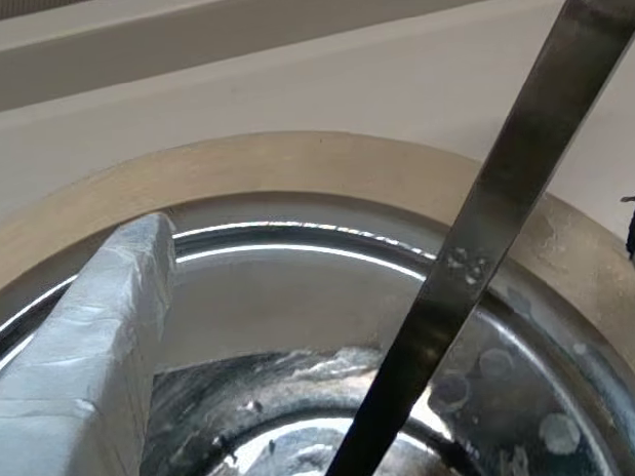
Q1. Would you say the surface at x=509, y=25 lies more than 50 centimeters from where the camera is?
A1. no

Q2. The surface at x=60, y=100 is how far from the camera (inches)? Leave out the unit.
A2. 9.9

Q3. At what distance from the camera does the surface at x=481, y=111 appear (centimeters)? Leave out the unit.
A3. 23.0

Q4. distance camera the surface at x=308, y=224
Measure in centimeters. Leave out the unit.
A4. 21.3

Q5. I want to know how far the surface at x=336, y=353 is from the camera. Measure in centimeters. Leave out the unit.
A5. 19.4

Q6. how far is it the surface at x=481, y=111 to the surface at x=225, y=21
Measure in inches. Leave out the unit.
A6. 3.7

